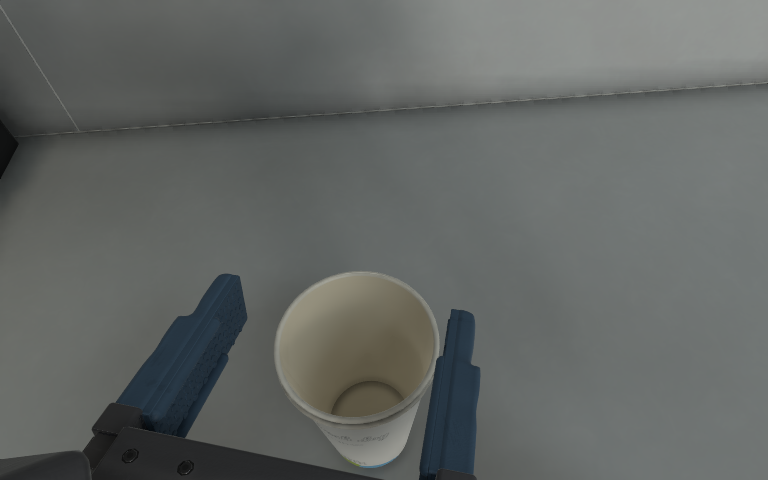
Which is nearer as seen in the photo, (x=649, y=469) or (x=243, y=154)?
(x=649, y=469)

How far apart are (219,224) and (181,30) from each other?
19.8 cm

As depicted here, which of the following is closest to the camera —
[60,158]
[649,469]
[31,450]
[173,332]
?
[173,332]

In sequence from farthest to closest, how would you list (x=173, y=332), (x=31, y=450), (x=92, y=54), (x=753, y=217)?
(x=92, y=54)
(x=753, y=217)
(x=31, y=450)
(x=173, y=332)

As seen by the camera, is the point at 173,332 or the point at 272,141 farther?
the point at 272,141

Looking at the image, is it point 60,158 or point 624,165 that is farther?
point 60,158

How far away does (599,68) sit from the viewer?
1.966 ft

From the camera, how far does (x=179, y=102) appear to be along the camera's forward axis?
0.599m

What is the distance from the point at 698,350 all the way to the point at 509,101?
0.338 meters

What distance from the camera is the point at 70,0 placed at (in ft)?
1.643

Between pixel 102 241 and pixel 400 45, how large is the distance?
14.19 inches

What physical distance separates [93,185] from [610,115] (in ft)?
1.887

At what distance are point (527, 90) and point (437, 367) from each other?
49.4 centimetres

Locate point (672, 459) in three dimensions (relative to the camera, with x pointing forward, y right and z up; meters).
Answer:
(0.376, 0.204, -0.156)

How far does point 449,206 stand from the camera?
52.9cm

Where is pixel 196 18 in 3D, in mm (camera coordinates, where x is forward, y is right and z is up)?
(523, -185, 218)

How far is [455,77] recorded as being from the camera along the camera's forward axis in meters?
0.596

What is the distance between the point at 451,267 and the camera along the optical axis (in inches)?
19.06

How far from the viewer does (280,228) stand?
0.520m

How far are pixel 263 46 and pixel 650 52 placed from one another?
1.383 ft

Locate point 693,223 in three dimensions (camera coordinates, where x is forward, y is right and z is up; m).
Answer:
(0.505, 0.294, 0.016)

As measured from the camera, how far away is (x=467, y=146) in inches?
22.90

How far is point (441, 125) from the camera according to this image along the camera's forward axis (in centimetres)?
60.5
